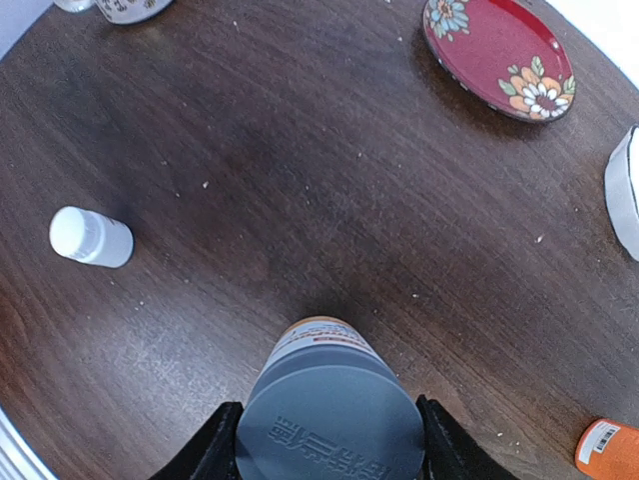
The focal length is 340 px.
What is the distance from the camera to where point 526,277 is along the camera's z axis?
0.221 metres

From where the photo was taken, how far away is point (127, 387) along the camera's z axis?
0.646ft

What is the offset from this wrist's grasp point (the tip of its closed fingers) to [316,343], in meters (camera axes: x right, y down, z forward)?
(-0.004, -0.021, 0.011)

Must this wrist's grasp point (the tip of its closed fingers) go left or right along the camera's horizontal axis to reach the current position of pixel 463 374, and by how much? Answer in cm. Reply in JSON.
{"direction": "right", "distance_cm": 9.4}

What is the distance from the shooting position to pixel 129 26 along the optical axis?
0.249 meters

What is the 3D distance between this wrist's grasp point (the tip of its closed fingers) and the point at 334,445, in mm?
18

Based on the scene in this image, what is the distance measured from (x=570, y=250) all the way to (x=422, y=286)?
13.7 cm

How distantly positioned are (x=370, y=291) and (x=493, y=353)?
10.2cm

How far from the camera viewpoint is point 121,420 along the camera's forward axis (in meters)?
0.192

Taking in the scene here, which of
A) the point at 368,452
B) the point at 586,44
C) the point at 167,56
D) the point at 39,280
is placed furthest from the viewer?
the point at 586,44

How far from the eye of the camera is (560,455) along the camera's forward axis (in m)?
0.196

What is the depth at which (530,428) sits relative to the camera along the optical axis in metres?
0.201

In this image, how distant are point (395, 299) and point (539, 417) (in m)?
0.158

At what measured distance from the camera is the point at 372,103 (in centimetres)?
23.9

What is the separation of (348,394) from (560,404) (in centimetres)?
24.4

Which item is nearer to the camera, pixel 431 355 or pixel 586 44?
pixel 431 355

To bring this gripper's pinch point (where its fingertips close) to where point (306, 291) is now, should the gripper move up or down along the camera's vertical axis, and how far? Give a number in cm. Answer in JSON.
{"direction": "up", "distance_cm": 2.0}

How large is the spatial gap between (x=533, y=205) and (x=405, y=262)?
0.119m

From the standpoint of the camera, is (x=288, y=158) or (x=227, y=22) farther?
(x=227, y=22)

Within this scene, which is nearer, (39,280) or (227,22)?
(39,280)

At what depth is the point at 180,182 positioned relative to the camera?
0.734 ft

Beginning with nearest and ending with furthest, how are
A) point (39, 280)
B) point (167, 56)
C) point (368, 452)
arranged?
point (368, 452) < point (39, 280) < point (167, 56)

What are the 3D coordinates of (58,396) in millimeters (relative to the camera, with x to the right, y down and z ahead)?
(-212, 126, 191)

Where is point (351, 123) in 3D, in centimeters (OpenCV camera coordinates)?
(2.0, -8.2, 23.6)

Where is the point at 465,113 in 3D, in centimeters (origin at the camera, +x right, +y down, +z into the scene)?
(11.2, -9.8, 24.2)

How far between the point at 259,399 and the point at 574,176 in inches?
11.81

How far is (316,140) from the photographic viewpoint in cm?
23.2
